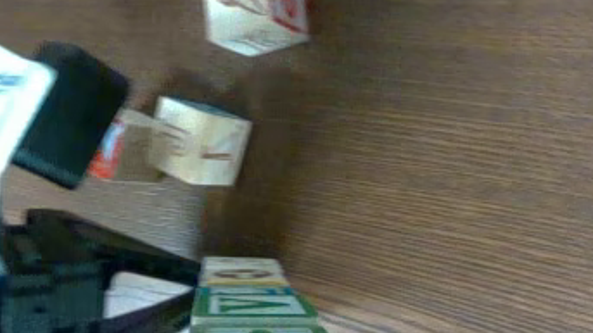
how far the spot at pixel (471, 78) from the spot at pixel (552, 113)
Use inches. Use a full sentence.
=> Measured in 3D, the distance from the spot at pixel (471, 78) to the spot at pixel (552, 113) is 1.2 inches.
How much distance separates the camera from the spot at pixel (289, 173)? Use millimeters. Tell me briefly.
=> The depth of the spot at pixel (289, 173) is 244 millimeters.
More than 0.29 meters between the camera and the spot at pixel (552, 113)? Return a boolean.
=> false
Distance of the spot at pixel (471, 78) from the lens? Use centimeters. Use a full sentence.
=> Relative to the camera, the spot at pixel (471, 78) sits at a depth of 20.6 centimeters.
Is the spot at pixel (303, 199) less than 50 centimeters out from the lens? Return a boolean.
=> true
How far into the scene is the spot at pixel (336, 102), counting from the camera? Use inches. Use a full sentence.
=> From the lens, the spot at pixel (336, 102) is about 9.2 inches away.
